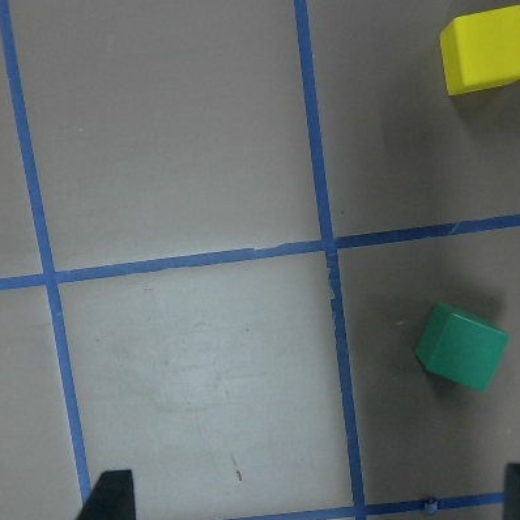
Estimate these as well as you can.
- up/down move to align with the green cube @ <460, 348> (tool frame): 4.2 cm down
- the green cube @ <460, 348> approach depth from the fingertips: 30.0 cm
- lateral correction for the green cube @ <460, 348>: 13.2 cm to the right
